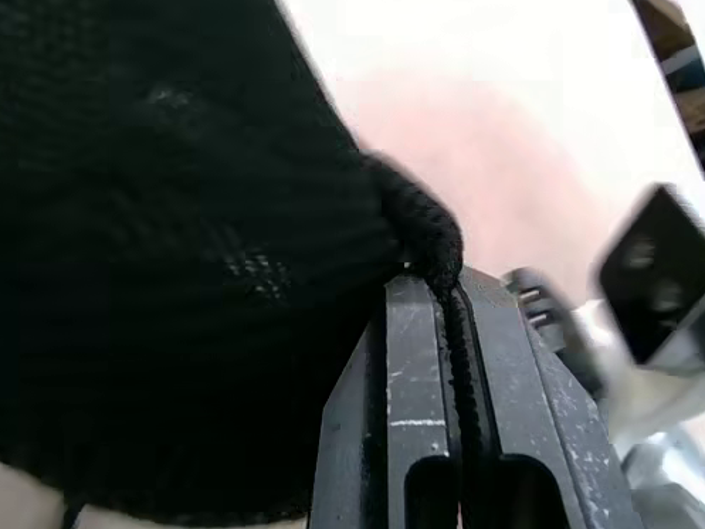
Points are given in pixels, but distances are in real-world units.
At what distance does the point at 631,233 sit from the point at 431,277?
89 millimetres

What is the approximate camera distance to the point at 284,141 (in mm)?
81

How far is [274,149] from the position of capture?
80 millimetres

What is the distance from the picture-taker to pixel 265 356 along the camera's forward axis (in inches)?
3.19

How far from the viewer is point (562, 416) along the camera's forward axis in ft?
0.197

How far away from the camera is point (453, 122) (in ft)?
0.903

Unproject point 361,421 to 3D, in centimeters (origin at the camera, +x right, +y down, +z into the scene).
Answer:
(0.1, 1.7, 6.1)

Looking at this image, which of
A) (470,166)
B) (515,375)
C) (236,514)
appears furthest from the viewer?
(470,166)

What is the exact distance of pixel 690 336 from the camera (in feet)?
0.426

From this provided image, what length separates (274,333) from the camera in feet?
0.264

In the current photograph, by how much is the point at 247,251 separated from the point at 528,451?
0.143 feet

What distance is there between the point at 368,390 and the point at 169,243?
32 millimetres

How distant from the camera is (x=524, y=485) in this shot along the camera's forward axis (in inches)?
2.22

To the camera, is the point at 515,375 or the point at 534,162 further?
the point at 534,162

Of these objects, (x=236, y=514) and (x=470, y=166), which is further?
(x=470, y=166)

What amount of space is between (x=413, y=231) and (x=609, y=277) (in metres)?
0.089

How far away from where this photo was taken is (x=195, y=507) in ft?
0.284

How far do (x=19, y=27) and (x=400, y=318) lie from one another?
56 mm

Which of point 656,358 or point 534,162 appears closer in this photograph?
point 656,358

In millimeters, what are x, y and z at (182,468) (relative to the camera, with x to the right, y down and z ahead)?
(-25, 30, 84)

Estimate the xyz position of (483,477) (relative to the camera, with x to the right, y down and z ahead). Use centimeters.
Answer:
(1.4, 2.2, 5.8)

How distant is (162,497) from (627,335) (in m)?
0.118

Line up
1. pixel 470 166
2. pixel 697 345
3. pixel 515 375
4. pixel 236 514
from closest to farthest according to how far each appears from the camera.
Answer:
pixel 515 375 < pixel 236 514 < pixel 697 345 < pixel 470 166
